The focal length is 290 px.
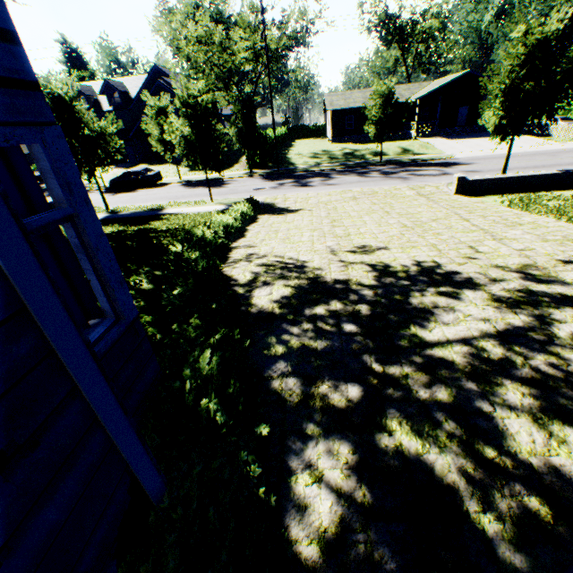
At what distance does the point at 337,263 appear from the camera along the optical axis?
674 centimetres

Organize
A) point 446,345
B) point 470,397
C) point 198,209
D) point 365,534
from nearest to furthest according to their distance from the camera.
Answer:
point 365,534
point 470,397
point 446,345
point 198,209

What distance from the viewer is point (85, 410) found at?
1.46 meters

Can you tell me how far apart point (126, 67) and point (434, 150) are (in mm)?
89471

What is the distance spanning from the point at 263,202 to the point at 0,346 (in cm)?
1635

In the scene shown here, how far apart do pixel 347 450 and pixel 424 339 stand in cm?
211

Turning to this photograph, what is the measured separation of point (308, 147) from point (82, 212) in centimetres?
4323

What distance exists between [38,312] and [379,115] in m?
28.3

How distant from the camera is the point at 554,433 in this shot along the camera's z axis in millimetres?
2871

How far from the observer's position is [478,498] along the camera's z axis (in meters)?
2.46

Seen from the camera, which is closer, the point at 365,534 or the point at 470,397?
the point at 365,534

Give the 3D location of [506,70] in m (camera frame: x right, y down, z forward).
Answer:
(10.79, -10.61, 14.06)

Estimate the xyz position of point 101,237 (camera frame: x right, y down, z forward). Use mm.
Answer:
(-1514, -400, 2346)

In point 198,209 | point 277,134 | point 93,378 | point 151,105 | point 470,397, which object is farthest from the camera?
point 277,134

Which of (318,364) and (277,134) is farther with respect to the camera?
(277,134)

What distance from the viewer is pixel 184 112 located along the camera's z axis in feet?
50.2

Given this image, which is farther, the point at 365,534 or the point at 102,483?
the point at 365,534

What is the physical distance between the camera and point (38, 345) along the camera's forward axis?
124cm

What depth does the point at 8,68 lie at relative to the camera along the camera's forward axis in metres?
1.68

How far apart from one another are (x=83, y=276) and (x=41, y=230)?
64 cm

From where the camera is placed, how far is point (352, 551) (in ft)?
7.34

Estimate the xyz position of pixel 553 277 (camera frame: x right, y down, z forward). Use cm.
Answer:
(499, -18, 535)

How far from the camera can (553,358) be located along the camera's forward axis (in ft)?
12.1
